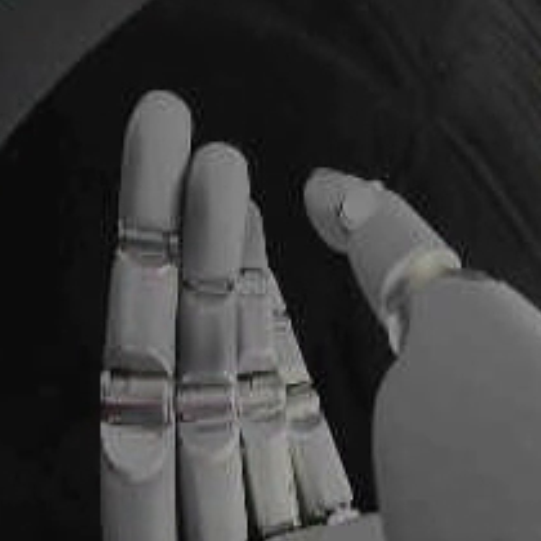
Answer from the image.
Which object lies further away from the lens, the point at x=534, y=24 or the point at x=488, y=65?
Answer:
point at x=534, y=24
Report the depth value at the point at x=421, y=70. [cm] Leave out the unit.
Answer:
92.5
What's the distance from my viewpoint to the point at x=441, y=68? [cm] Leave out the unit.
Answer:
96.9
Report the depth value at the point at x=477, y=238. [cm] Leave out the unit.
Answer:
86.4
